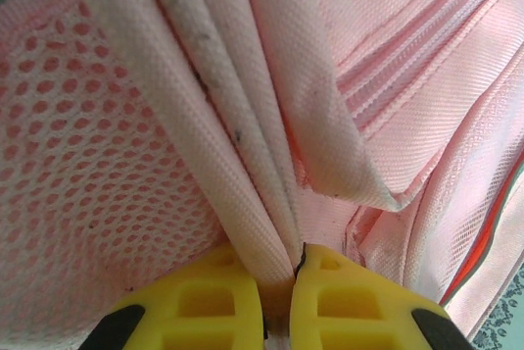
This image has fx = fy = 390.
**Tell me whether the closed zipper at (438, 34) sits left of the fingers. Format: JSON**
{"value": false}

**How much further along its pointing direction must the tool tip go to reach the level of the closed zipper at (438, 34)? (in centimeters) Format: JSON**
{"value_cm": 6.6}

